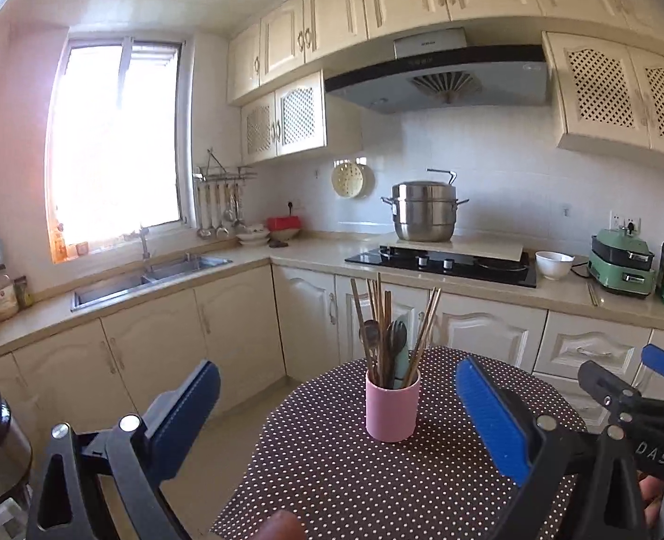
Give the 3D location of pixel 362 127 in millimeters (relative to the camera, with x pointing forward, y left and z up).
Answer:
(1536, -173, 839)

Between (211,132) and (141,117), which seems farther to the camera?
(211,132)

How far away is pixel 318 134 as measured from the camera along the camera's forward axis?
1374mm

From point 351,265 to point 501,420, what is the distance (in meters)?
1.085

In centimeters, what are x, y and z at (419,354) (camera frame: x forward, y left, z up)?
(40.8, -13.2, -12.8)

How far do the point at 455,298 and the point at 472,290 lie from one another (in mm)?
66

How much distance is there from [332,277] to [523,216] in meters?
0.935

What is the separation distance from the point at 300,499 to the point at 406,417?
0.192m

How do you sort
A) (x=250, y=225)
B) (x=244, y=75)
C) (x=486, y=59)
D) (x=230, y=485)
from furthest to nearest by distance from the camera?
1. (x=250, y=225)
2. (x=244, y=75)
3. (x=230, y=485)
4. (x=486, y=59)

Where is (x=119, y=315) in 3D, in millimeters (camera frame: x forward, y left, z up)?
(841, 783, -158)

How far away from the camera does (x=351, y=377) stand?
55.9 centimetres

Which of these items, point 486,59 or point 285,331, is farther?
point 285,331

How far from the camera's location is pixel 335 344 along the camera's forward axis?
4.174ft

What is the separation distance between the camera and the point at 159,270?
133.7 cm

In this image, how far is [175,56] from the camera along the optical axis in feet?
4.315

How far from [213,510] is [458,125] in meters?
2.006

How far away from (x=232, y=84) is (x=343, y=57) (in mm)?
858

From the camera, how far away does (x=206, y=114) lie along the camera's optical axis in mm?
1535

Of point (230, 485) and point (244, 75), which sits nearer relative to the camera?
point (230, 485)

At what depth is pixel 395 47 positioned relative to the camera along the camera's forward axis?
3.022 feet

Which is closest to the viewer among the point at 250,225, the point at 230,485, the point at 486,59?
the point at 486,59

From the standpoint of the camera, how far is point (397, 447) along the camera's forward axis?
0.369 m

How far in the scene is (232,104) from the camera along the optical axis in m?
1.634
